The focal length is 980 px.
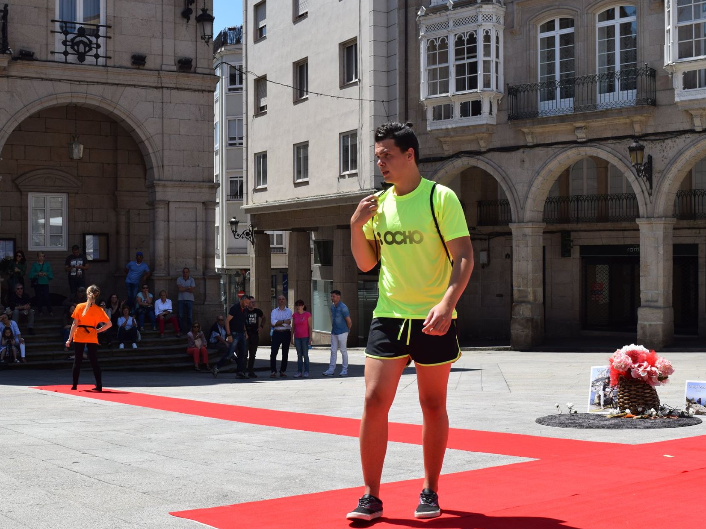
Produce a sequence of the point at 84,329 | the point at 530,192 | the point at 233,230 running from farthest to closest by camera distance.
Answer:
1. the point at 233,230
2. the point at 530,192
3. the point at 84,329

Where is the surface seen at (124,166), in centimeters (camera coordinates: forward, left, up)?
(2534, 586, 251)

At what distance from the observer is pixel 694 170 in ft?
96.5

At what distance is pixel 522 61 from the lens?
2852 centimetres

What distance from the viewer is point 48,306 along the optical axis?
22.7 m

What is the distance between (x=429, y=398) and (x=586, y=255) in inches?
1092

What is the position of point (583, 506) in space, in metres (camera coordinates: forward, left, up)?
(5.45, -1.28, -1.35)

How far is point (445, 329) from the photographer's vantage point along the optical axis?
4.91 m

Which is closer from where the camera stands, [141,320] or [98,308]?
[98,308]

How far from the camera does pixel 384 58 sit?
31500mm

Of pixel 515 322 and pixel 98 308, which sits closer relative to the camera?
pixel 98 308

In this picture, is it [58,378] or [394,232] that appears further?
[58,378]

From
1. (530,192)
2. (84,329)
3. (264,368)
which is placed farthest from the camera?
(530,192)

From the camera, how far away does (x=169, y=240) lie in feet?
77.5

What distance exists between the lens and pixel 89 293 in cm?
1490

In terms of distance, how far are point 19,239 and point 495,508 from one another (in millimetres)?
20839

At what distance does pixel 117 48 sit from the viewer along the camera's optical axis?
23280 mm

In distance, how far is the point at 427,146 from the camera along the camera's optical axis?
100ft

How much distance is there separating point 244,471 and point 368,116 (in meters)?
25.3

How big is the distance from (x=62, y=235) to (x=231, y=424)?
16.0 m

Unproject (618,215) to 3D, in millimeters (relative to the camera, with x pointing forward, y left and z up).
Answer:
(30862, -8348, 1539)

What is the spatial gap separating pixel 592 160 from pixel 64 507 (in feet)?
91.3

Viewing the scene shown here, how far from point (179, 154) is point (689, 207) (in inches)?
606
